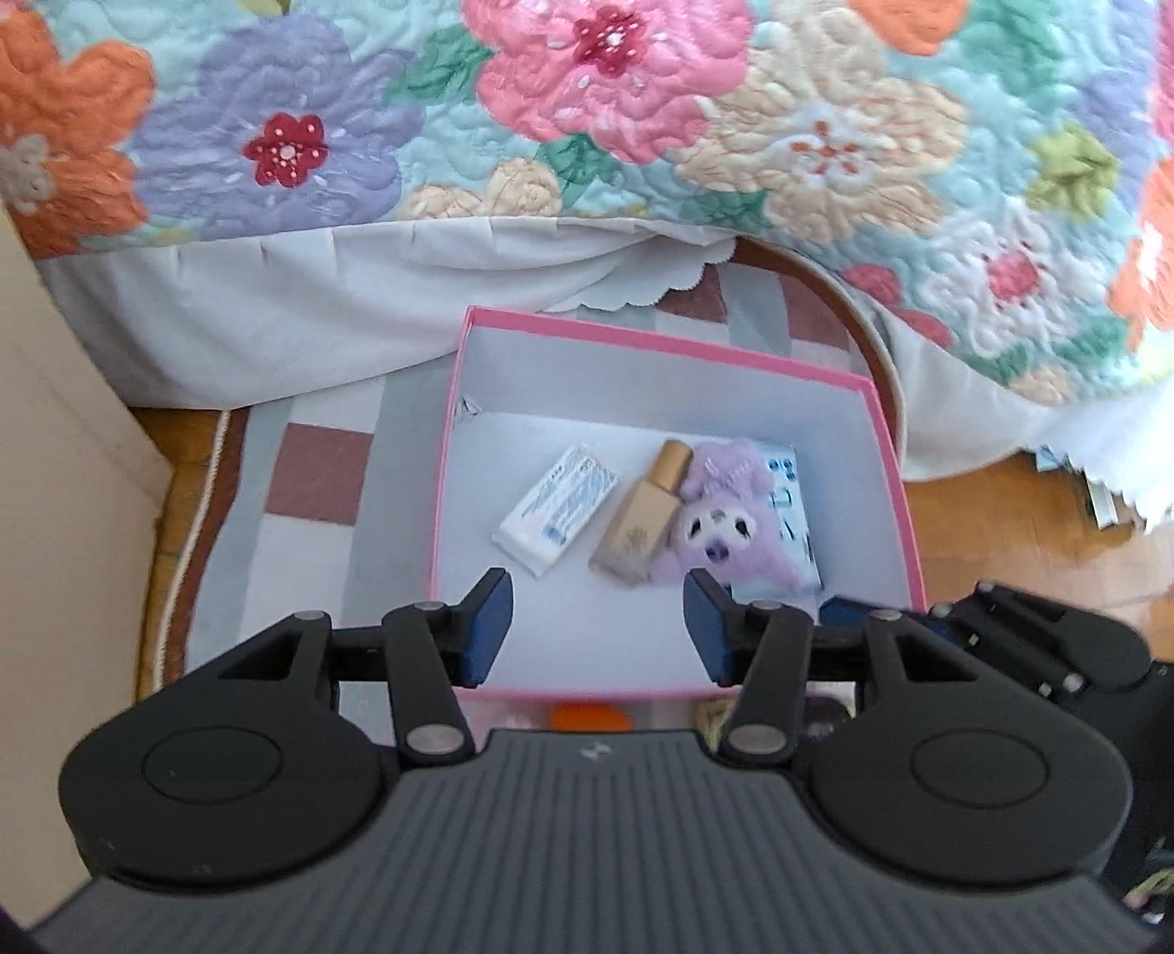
Width-wise, the beige foundation bottle at (637, 531) comes in at 1.4 inches.
The distance separating the pink box at (540, 385) and the floral quilt at (976, 160) is roughly 12.2 inches.
Depth comparison of the beige foundation bottle at (637, 531) and the floral quilt at (976, 160): the farther is the beige foundation bottle.
